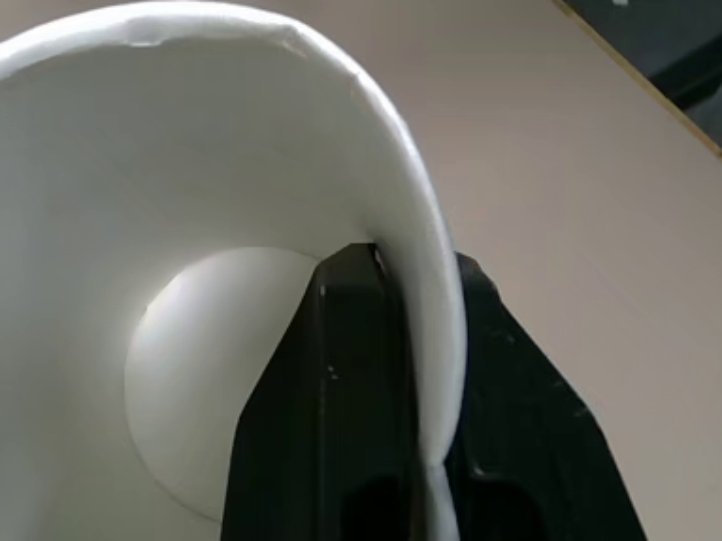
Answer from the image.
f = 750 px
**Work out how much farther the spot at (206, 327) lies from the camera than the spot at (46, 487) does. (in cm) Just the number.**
2.4

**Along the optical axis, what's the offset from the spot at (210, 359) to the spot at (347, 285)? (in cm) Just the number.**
-4.4

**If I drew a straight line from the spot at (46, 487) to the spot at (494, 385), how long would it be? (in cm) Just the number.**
6.2

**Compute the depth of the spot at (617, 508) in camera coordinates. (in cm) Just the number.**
6.0

